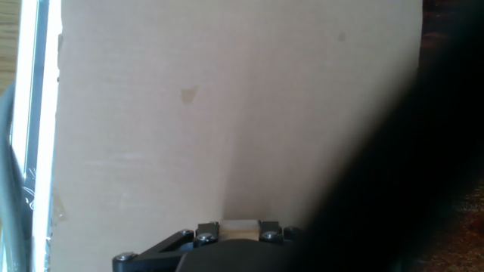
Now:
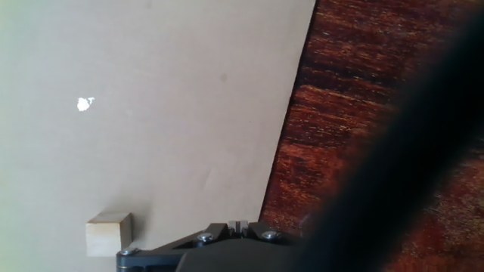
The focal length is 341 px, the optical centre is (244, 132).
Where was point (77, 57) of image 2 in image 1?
[172, 44]
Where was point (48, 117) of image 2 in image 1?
[148, 118]
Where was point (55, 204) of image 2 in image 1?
[170, 218]
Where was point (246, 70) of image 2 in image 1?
[365, 25]
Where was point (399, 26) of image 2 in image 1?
out of view
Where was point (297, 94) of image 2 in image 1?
[423, 45]
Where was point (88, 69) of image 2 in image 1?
[186, 55]
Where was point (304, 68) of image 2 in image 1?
[426, 13]
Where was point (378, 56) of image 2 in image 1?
out of view
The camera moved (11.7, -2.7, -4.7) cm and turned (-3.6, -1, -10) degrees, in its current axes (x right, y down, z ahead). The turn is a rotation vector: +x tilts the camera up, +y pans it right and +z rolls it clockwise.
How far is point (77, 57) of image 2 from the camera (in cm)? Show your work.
Match in image 1: (172, 44)
Lens distortion: small
With the camera's turn undone = (172, 44) rotated by (3.6, 1, 10) degrees = (195, 10)
Shift in x = 195 - 77 = 118 px
Pixels from centre = 195 - 244 = -49 px
Depth = (focal length × move right - pixels from centre × move ahead) / shift = (341 × 11.7 - (-49) × (-4.7)) / 118 = (3989.7 - 230.3) / 118 = 3759.4 / 118 = 31.9 cm
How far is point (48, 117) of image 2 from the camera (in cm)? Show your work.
Match in image 1: (148, 118)
Lens distortion: small
With the camera's turn undone = (148, 118) rotated by (3.6, 1, 10) degrees = (160, 81)
Shift in x = 160 - 48 = 112 px
Pixels from centre = 160 - 244 = -84 px
Depth = (focal length × move right - pixels from centre × move ahead) / shift = (341 × 11.7 - (-84) × (-4.7)) / 112 = (3989.7 - 394.8) / 112 = 3594.9 / 112 = 32.1 cm
